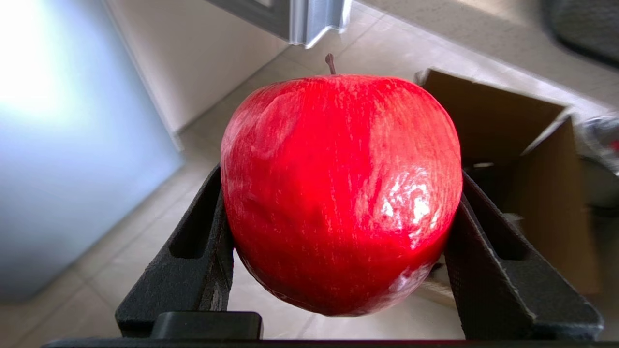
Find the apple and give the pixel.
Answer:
[338,193]

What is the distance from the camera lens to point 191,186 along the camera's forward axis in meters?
1.12

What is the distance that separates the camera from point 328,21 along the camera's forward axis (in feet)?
1.12

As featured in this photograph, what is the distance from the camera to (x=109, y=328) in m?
0.89
